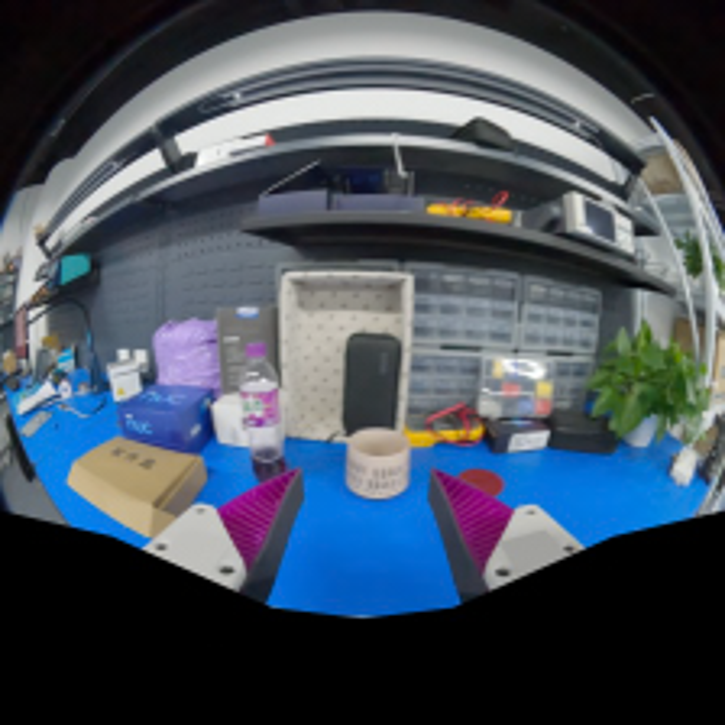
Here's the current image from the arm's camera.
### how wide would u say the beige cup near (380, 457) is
approx. 9.3 centimeters

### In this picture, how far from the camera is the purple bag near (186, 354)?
approx. 59.5 centimeters

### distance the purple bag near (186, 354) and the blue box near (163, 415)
approx. 21.2 centimeters

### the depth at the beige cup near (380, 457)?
approx. 38.8 centimeters

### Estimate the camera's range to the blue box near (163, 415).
approx. 43.0 centimeters

